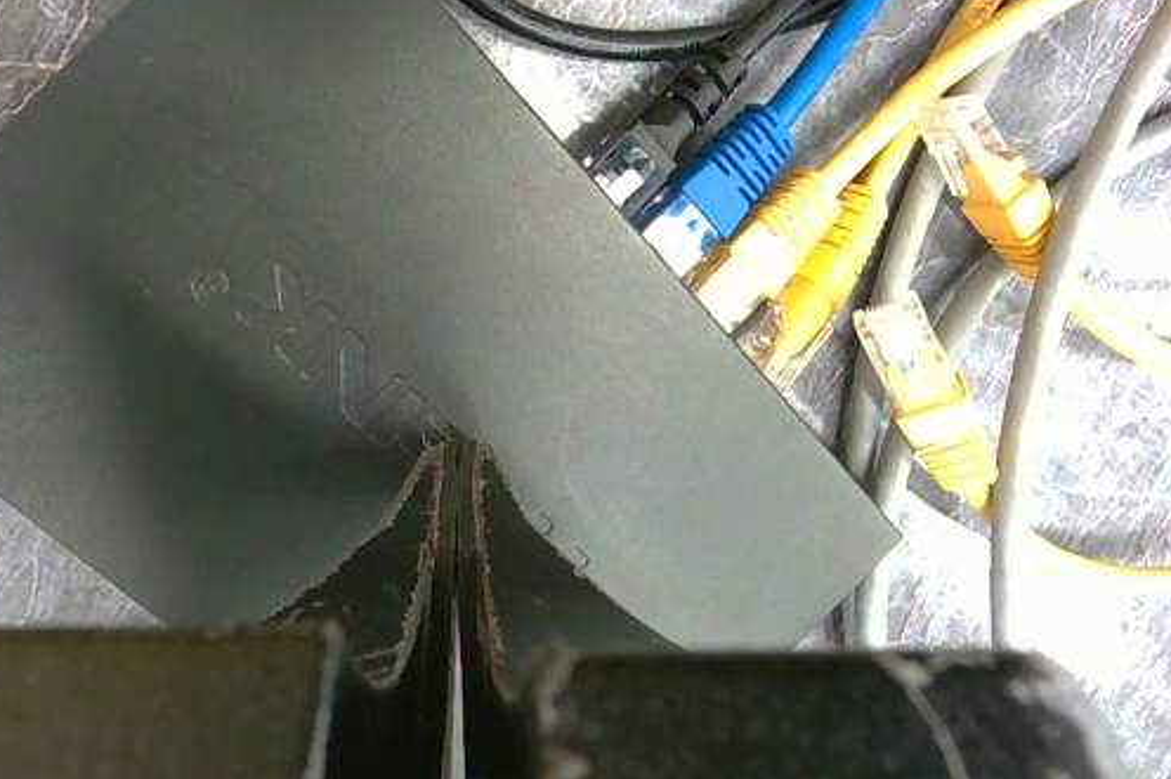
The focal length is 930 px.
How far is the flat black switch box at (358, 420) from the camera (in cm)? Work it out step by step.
True size ~ 9.8 cm
Endpoints: (155, 615), (598, 191)
Size in the image = sqrt((598 - 155)**2 + (615 - 191)**2) = 613 px
Distance = focal length * true size / size in the image = 930 * 9.8 / 613 = 14.9 cm
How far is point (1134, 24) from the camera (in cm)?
19.0
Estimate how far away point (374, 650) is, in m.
0.073
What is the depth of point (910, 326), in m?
0.163
